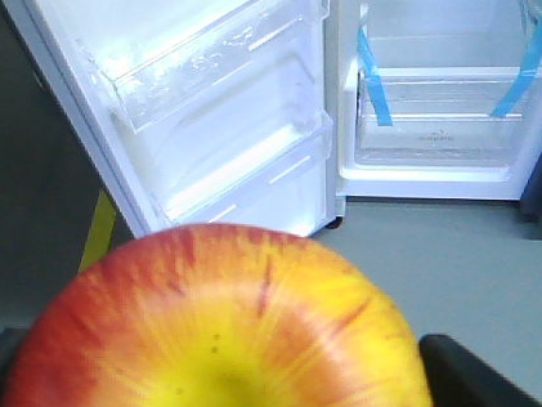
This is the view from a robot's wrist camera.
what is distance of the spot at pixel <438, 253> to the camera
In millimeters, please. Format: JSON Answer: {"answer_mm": 1286}
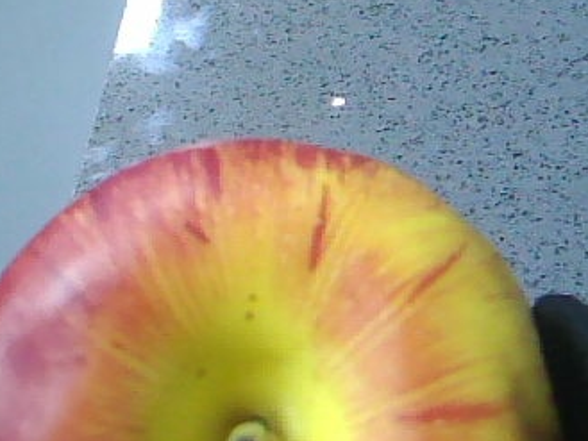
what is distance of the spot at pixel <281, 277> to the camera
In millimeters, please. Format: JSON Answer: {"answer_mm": 96}
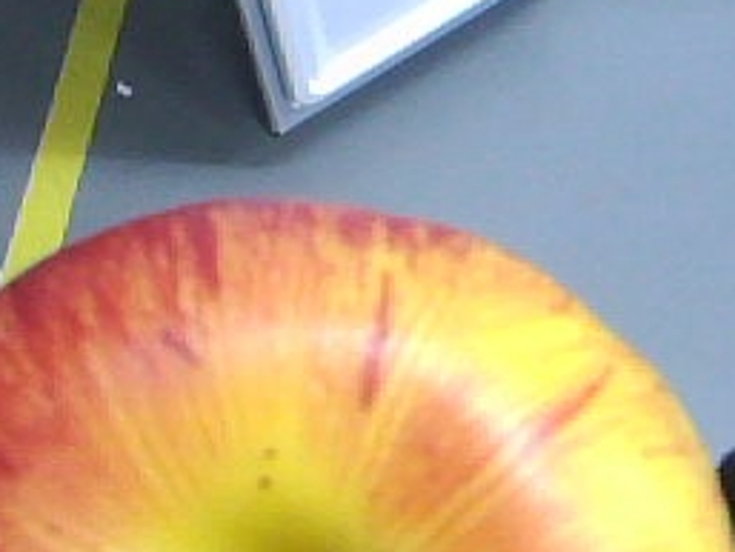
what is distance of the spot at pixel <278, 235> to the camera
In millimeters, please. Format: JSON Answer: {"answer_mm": 103}
